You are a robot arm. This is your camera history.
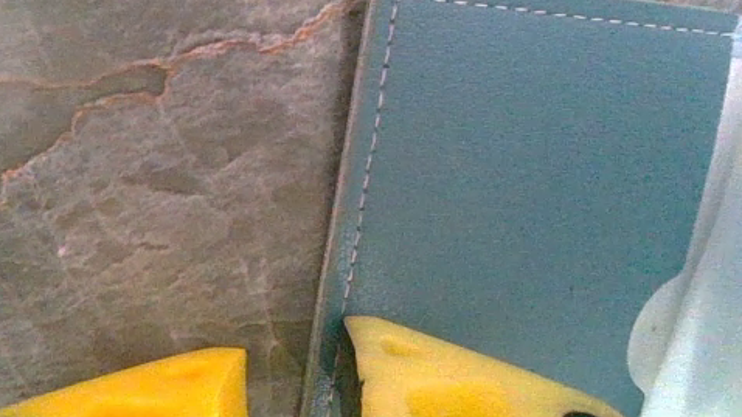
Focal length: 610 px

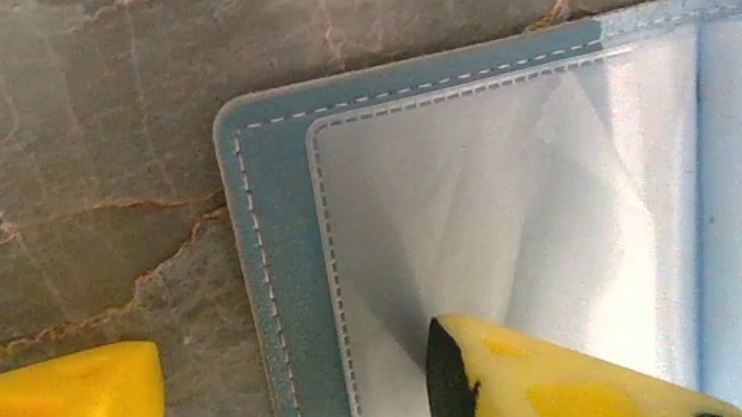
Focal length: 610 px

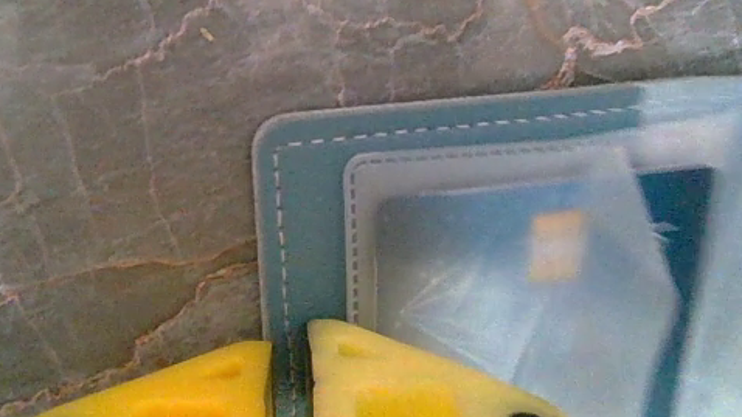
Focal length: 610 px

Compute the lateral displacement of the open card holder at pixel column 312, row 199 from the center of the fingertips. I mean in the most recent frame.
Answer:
Right by 0.3 centimetres.
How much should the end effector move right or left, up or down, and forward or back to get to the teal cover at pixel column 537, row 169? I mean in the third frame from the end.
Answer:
Right by 3.7 centimetres / up by 2.6 centimetres / forward by 1.0 centimetres.
